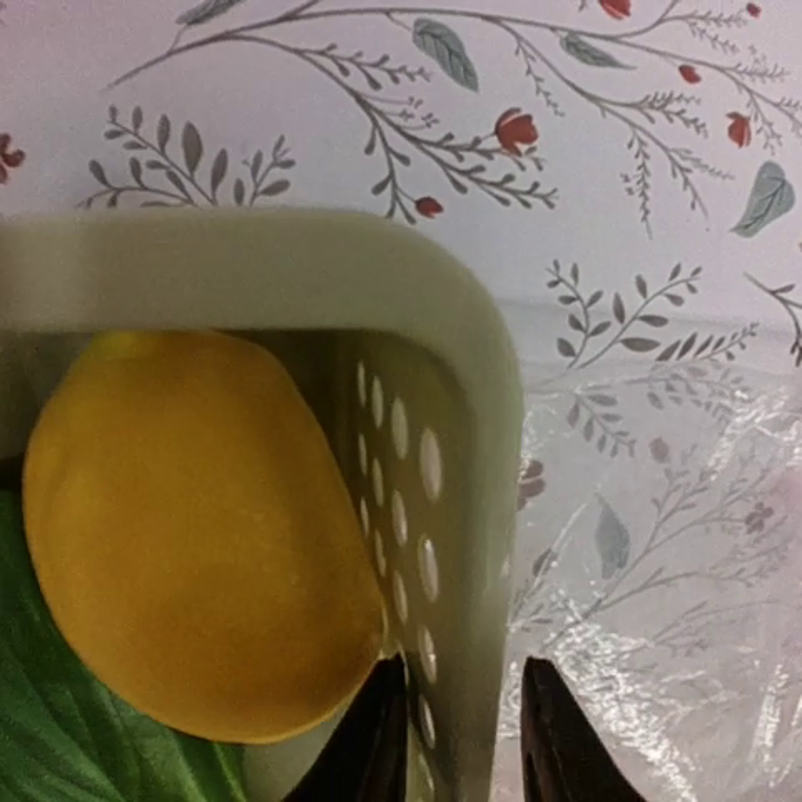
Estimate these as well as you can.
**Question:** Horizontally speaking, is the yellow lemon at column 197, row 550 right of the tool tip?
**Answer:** No

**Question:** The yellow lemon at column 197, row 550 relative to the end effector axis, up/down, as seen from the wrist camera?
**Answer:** The yellow lemon at column 197, row 550 is 0.036 metres up.

